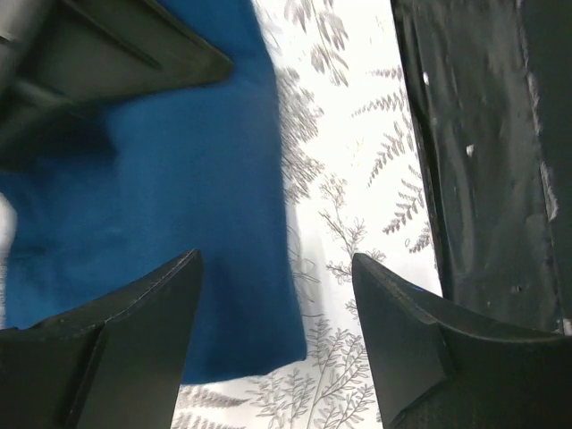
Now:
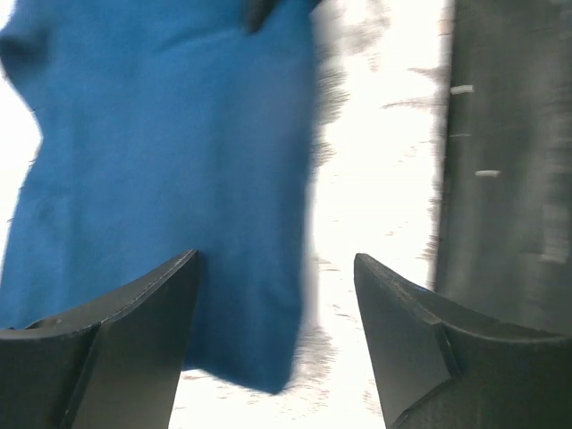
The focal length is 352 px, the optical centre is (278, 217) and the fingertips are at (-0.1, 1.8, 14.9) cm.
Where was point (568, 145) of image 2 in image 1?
[543, 103]
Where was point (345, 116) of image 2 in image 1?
[321, 132]
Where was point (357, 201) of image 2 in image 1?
[348, 205]
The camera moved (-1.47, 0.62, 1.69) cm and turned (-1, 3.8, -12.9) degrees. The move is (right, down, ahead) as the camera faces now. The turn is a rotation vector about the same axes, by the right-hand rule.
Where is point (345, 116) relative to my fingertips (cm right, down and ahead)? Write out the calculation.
Same point in image 1: (321, 132)
Lens distortion: small
Corrected for the turn = (321, 132) rotated by (1, -3.8, 12.9) degrees = (316, 135)
Shift in x = 316 - 345 = -29 px
Pixels from centre = 316 - 278 = 38 px
Depth = (focal length * move right - pixels from centre * move ahead) / shift = (352 * (-1.47) - 38 * 1.69) / (-29) = (-517.44 - 64.22) / (-29) = -581.66 / (-29) = 20.1 cm
Right of the camera = (x - centre x) * depth / focal length = (345 - 278) * 20.1 / 352 = 3.8 cm
Down from the camera = (y - centre y) * depth / focal length = (116 - 217) * 20.1 / 352 = -5.8 cm
Offset = (right, down, depth) - fingertips = (3.8, -5.8, 20.1) - (-0.1, 1.8, 14.9) = (3.9, -7.6, 5.2) cm
If I closed now, would that point be between the fingertips? no
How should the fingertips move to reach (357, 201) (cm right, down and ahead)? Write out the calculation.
Same point in image 1: (348, 205)
Lens distortion: small
Corrected for the turn = (348, 205) rotated by (1, -3.8, 12.9) degrees = (326, 212)
Shift in x = 326 - 357 = -31 px
Pixels from centre = 326 - 278 = 48 px
Depth = (focal length * move right - pixels from centre * move ahead) / shift = (352 * (-1.47) - 48 * 1.69) / (-31) = (-517.44 - 81.12) / (-31) = -598.56 / (-31) = 19.3 cm
Right of the camera = (x - centre x) * depth / focal length = (357 - 278) * 19.3 / 352 = 4.3 cm
Down from the camera = (y - centre y) * depth / focal length = (201 - 217) * 19.3 / 352 = -0.9 cm
Offset = (right, down, depth) - fingertips = (4.3, -0.9, 19.3) - (-0.1, 1.8, 14.9) = (4.4, -2.7, 4.4) cm
If I closed now, would that point be between the fingertips? no
